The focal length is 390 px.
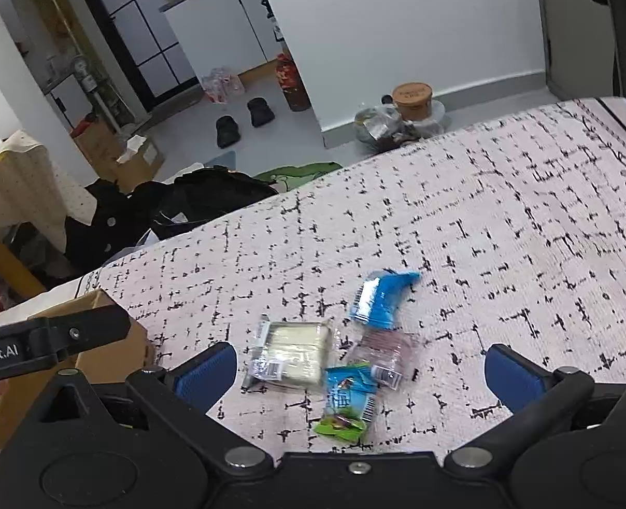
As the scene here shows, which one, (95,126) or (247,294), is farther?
(95,126)

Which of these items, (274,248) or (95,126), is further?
(95,126)

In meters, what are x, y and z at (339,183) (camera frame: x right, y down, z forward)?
(0.031, -0.085, 0.458)

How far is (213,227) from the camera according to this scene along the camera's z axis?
0.500 meters

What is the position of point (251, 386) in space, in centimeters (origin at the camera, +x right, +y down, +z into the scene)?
(-5.5, 11.3, 31.8)

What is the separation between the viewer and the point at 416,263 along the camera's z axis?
33.1 centimetres

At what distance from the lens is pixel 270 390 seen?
313mm

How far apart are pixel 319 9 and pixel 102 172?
4.470 feet

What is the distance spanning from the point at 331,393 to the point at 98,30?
3387mm

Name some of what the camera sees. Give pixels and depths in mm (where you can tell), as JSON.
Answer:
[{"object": "clear reddish pack", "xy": [385, 357]}, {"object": "blue pack", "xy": [383, 297], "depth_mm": 292}, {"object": "blue-green pack", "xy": [346, 404], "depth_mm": 252}]

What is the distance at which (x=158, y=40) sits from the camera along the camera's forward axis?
2.585 metres

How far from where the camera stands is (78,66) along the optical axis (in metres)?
2.342

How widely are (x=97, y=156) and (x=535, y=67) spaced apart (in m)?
2.068

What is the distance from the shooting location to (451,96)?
1.287m

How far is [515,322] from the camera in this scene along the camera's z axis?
0.256 meters

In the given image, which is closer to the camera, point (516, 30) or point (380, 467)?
point (380, 467)

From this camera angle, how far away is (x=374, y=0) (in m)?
1.061

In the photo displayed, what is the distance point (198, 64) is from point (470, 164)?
8.054 ft
